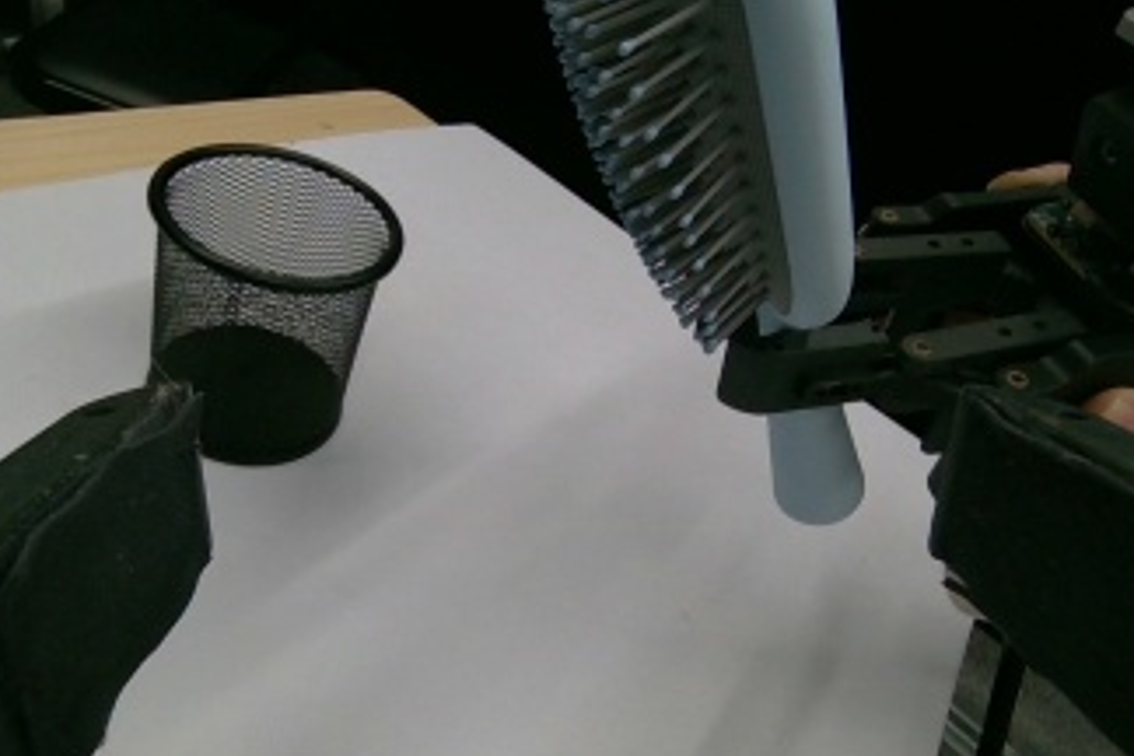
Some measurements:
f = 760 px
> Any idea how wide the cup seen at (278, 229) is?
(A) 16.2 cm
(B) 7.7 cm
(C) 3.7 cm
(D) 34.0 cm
B
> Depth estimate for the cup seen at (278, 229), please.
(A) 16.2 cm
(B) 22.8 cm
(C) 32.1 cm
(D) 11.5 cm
C
